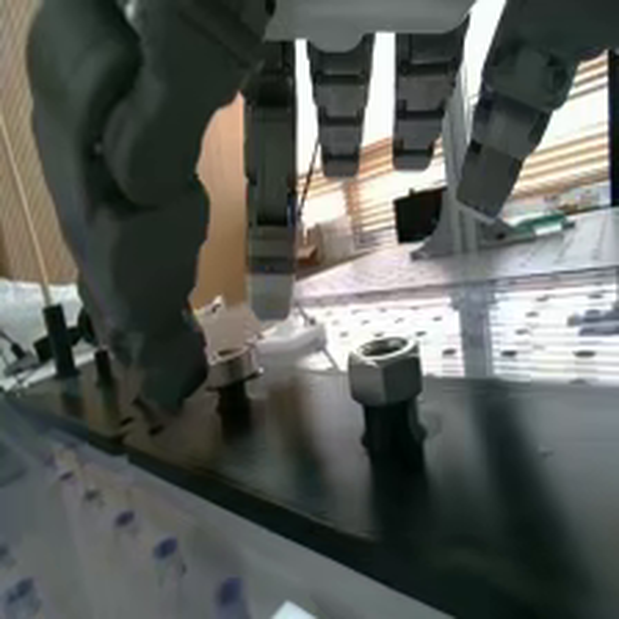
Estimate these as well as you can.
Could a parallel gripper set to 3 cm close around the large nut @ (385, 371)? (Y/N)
Y
